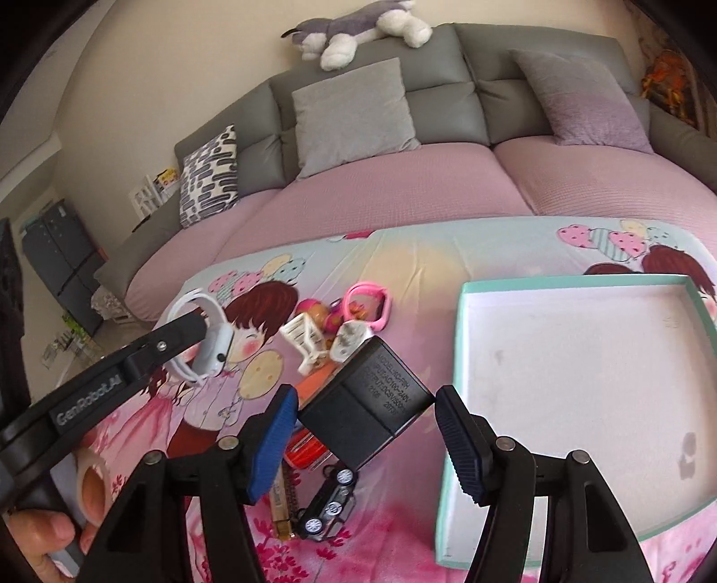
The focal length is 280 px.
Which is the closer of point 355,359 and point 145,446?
point 355,359

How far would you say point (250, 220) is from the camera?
715mm

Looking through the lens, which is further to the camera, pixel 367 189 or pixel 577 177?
pixel 367 189

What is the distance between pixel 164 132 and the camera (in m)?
1.112

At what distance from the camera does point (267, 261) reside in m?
0.472

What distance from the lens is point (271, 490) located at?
18.1 cm

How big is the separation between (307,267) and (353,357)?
0.312 meters

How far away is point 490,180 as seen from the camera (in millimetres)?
471

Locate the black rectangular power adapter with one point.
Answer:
(365, 406)

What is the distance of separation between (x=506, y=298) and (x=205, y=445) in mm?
351

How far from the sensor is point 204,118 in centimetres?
103.9

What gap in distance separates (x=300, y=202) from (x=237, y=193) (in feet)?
1.944

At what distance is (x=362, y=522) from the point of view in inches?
6.38

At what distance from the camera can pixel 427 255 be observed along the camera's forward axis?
0.334m

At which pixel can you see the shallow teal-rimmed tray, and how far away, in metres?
(567, 403), 0.163 metres

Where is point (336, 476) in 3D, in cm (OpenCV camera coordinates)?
(-1.9, 11.1, 17.0)

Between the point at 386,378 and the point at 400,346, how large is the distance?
0.149 metres

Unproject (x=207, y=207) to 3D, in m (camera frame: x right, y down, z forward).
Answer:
(-0.655, -0.459, 0.956)

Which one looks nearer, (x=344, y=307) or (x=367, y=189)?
(x=344, y=307)
